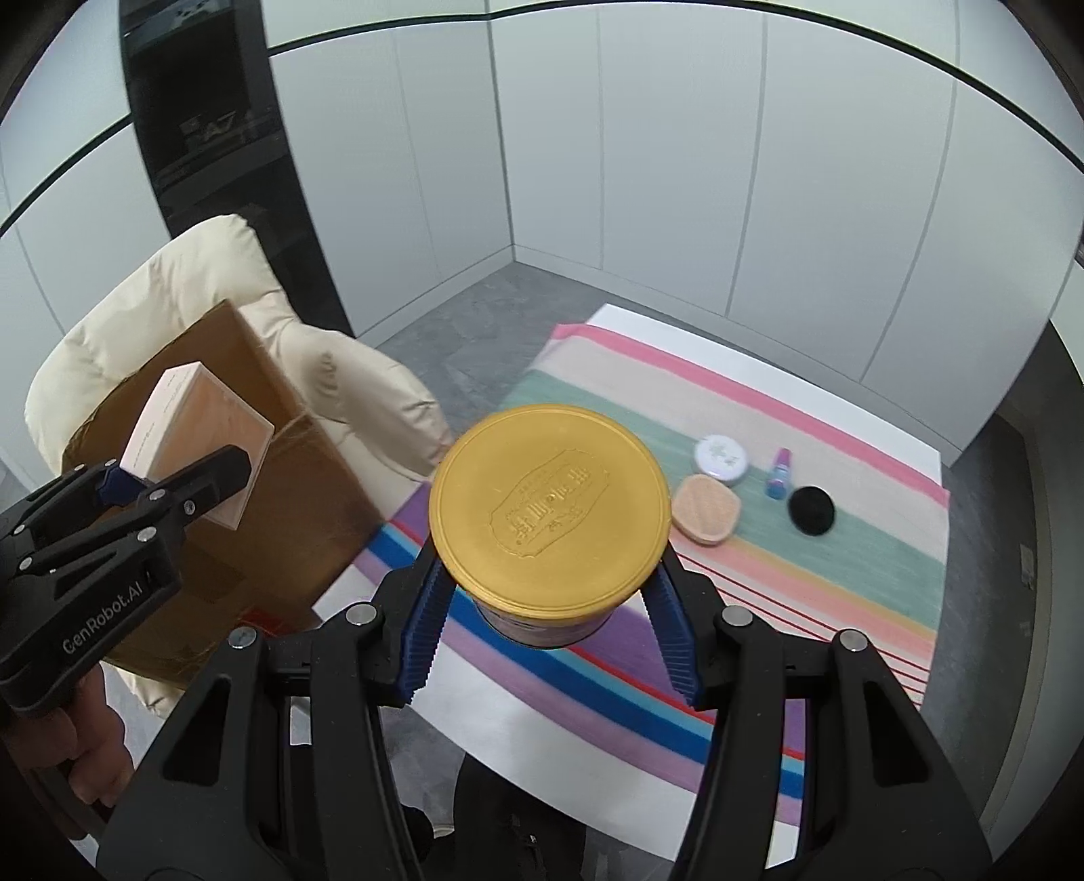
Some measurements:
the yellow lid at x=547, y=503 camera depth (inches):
3.6
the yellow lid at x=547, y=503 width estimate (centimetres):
5.4
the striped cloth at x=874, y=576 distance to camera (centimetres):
29.6
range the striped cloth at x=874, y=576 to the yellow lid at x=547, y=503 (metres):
0.408
